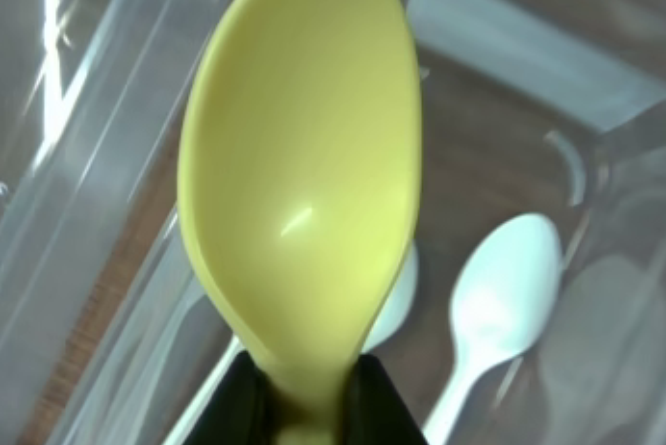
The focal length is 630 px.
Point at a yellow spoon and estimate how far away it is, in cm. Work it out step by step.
Pixel: (301, 155)
Endpoints: (180, 214), (411, 231)
Size in the image = √((411 - 180)² + (231 - 214)²) = 232 px
Physical size ≈ 3.2 cm
Depth = focal length × physical size / size in the image = 630 × 3.2 / 232 = 8.7 cm
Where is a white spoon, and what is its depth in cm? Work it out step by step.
Pixel: (507, 287)
Endpoints: (451, 318), (525, 351)
Size in the image = √((525 - 451)² + (351 - 318)²) = 81 px
Physical size ≈ 3.0 cm
Depth = focal length × physical size / size in the image = 630 × 3.0 / 81 = 23.3 cm
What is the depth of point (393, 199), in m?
0.089
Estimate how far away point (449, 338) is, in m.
0.251
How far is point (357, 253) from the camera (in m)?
0.088
